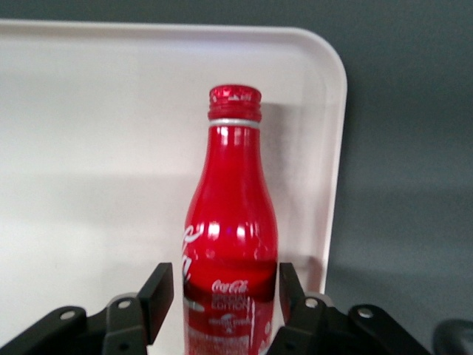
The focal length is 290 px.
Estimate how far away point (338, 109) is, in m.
0.178
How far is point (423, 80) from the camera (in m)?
0.178
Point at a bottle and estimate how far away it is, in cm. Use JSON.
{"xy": [230, 233], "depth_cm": 13.2}
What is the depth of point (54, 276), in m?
0.211
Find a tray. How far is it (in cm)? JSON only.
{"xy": [104, 103], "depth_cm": 20.1}
